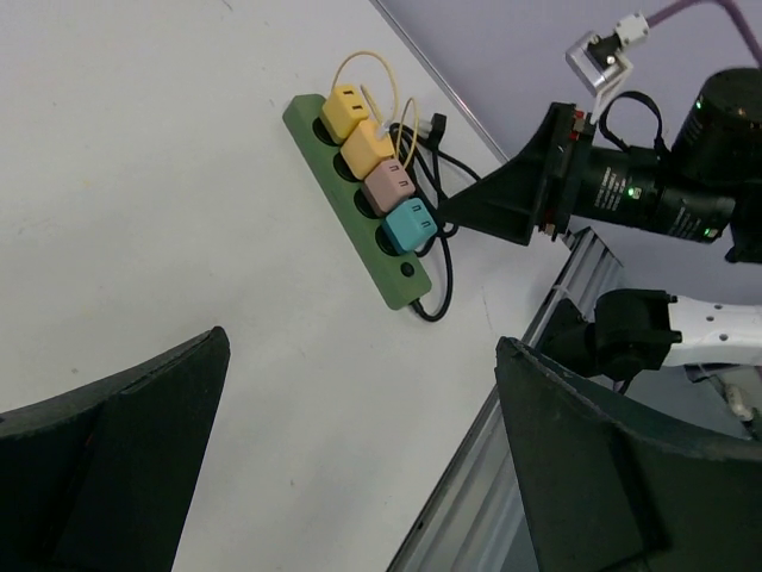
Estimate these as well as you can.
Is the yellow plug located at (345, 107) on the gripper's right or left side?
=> Confirmed: left.
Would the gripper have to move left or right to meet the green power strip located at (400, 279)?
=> Should be right.
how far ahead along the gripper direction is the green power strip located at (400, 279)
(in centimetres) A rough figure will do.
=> 23 cm.
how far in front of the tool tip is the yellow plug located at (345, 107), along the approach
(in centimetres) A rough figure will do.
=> 36 cm from the fingertips.
